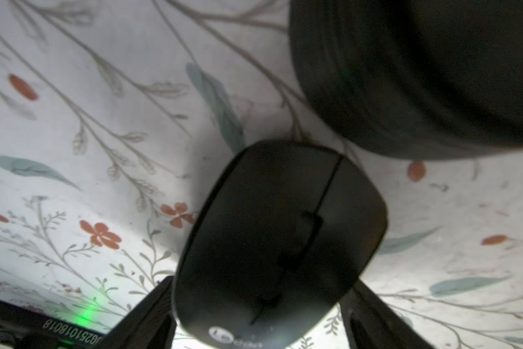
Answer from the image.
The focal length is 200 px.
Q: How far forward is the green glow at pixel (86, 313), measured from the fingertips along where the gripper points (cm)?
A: Roughly 2.2 cm ahead of the tips.
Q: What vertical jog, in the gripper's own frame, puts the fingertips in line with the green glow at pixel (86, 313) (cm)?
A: That's 6.1 cm down, gripper frame.
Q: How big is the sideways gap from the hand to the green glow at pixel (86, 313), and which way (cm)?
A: About 12.4 cm left, I think.
